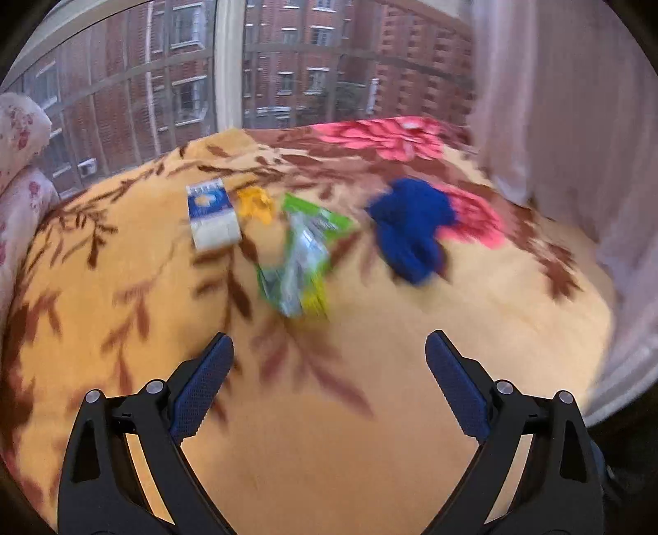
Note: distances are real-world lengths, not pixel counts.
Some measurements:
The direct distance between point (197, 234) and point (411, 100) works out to 783 mm.
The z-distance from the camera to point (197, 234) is 229 mm.
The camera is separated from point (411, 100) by 667 mm.
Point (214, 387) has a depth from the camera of 86 mm.
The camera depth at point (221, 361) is 95 mm.
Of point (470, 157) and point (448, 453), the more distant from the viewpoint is point (470, 157).
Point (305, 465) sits 120 mm from the camera.
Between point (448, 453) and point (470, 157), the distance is 688 mm.
